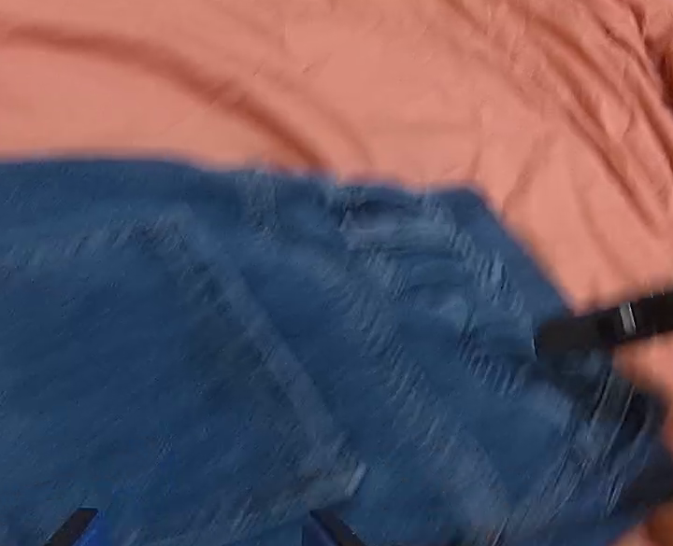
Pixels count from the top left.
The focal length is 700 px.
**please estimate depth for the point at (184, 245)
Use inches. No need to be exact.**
10 in

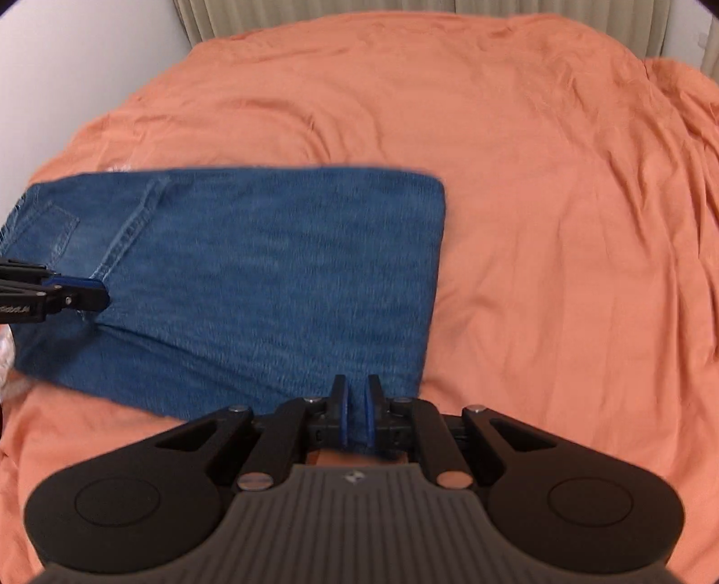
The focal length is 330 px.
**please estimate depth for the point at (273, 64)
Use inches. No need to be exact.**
21 in

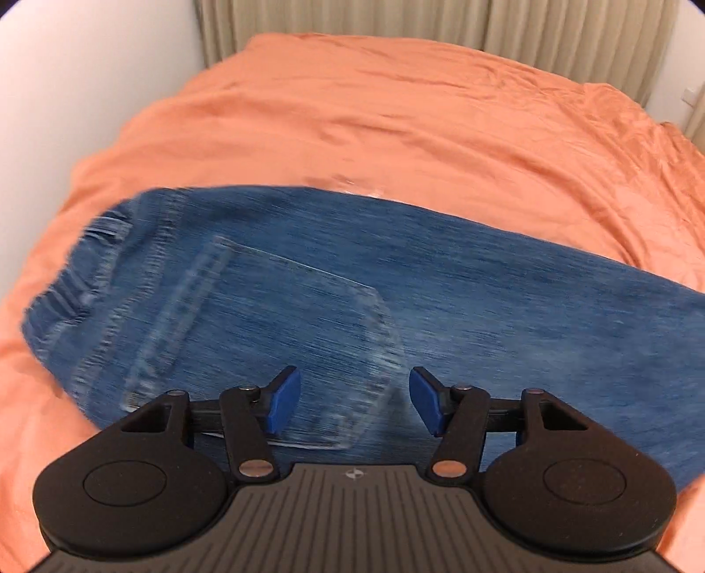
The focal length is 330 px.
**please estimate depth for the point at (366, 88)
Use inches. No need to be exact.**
18 in

